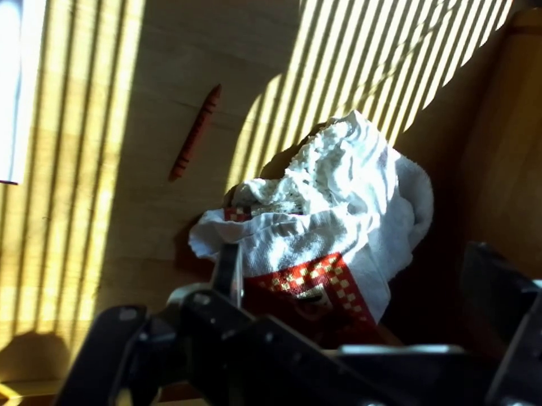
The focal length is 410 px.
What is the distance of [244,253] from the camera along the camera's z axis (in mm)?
374

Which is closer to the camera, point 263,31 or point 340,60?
point 263,31

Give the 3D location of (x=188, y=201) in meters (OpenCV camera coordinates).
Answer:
(-0.073, -0.002, 0.372)

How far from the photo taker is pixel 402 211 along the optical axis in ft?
1.362

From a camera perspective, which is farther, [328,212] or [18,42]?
[328,212]

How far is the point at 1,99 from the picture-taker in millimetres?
295

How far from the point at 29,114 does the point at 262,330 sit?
288mm

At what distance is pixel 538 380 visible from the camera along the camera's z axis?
0.076m

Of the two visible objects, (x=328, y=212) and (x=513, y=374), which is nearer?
(x=513, y=374)

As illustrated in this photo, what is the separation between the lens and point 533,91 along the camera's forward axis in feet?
1.375

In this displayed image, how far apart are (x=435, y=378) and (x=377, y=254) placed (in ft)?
0.976

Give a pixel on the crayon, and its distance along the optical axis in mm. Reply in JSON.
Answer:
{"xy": [195, 133], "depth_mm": 351}

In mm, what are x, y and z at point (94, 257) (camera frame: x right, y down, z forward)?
(-151, 47, 356)

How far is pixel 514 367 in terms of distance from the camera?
8.0cm

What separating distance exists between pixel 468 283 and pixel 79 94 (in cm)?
29.1

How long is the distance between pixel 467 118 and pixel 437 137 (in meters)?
0.045

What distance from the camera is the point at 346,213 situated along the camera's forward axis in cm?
36.0

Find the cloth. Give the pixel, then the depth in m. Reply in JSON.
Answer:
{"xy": [319, 225], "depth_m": 0.361}

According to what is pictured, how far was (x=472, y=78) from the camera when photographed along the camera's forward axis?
1.483ft
